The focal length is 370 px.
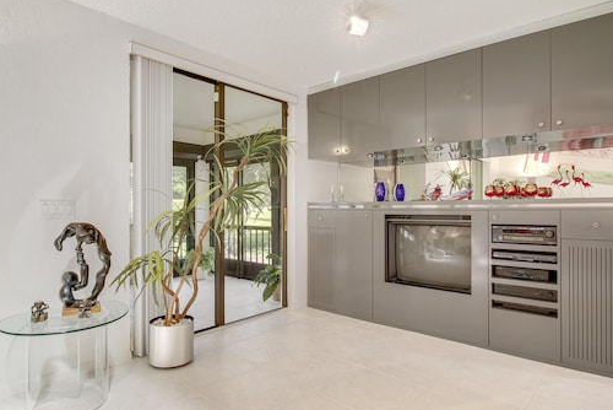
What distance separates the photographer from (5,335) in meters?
2.20

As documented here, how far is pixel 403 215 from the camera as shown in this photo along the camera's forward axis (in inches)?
143

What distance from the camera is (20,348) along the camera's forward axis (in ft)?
7.40

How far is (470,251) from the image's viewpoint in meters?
3.27

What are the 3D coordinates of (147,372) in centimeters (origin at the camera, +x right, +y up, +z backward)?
(-113, -119, -255)

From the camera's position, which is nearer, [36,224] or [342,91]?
[36,224]

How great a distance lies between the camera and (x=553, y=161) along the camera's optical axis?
129 inches

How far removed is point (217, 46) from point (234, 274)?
231 cm

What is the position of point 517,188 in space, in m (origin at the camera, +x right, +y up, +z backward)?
(1.78, 0.13, -3.26)

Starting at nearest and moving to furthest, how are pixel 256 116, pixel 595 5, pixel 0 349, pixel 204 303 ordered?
pixel 0 349
pixel 595 5
pixel 204 303
pixel 256 116

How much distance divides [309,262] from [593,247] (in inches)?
102

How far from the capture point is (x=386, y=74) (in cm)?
377

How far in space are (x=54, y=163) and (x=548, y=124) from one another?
3.55 metres

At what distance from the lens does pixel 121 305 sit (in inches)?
92.5

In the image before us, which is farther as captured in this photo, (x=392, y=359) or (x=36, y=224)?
(x=392, y=359)

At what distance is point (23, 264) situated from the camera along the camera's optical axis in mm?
2282

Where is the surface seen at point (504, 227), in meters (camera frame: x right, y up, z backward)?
(1.56, -0.19, -3.03)

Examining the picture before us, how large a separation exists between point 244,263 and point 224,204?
62.9 inches

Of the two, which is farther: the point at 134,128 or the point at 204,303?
the point at 204,303

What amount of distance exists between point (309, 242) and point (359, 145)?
1.24 metres

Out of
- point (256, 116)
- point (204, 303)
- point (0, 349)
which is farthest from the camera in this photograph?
point (256, 116)

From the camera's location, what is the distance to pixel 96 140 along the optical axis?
265 cm

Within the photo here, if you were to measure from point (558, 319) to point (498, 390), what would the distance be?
0.80m
